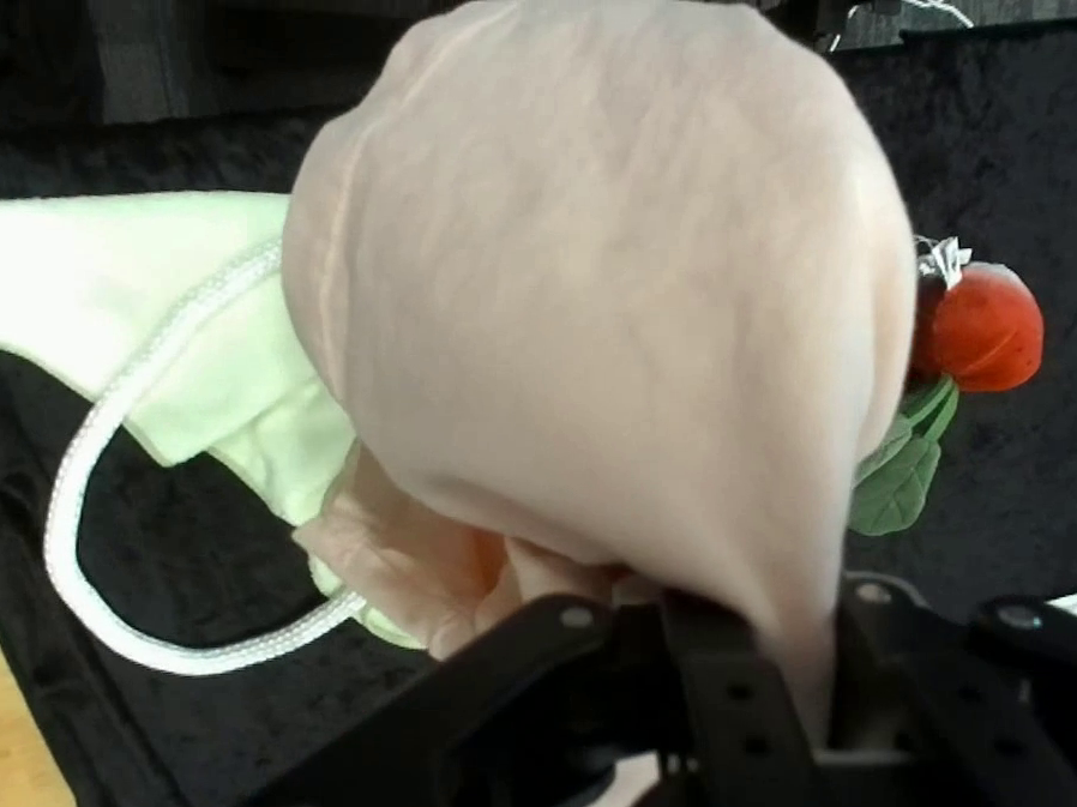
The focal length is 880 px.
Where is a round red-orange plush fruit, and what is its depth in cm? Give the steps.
Position in the image: (986, 325)
Edge pixels: (986, 264), (986, 391)
Size in the image = 391 - 264 = 127 px
Physical size ≈ 7.5 cm
Distance = focal length * physical size / size in the image = 880 * 7.5 / 127 = 52.0 cm
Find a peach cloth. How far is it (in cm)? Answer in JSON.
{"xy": [602, 244], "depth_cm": 13.2}
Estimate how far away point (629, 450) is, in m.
0.134
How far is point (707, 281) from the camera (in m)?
0.129
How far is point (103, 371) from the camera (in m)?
0.424
